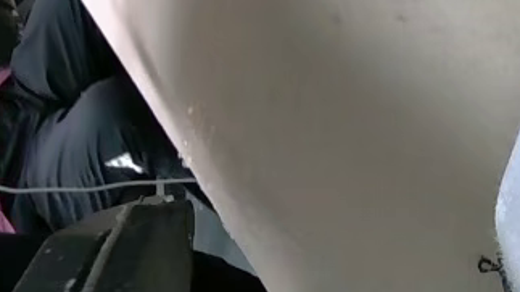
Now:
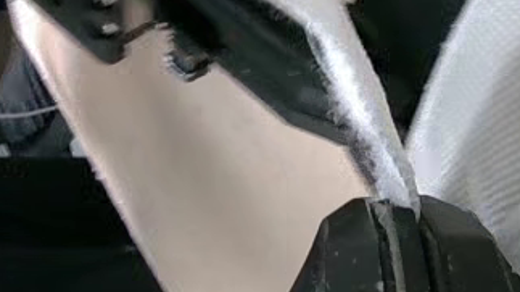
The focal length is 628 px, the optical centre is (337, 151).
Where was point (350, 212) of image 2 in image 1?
on the gripper
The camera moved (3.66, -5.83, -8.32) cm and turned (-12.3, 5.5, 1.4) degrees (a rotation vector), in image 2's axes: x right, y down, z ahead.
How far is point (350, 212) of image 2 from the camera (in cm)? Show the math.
Same point in image 1: it moves with the camera, so can't triangulate
Depth by eye: about 8.3 cm
